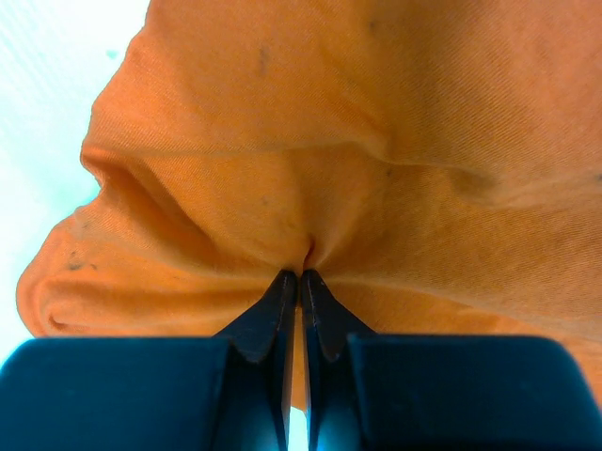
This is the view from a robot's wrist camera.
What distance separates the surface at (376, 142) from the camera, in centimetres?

about 10.3 centimetres

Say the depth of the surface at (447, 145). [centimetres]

about 9.5 centimetres

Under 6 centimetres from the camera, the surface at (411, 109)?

no

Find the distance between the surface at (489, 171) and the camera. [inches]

about 3.8 inches

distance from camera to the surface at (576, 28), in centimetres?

about 8.0 centimetres

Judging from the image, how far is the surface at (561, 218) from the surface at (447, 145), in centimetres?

about 4.9 centimetres

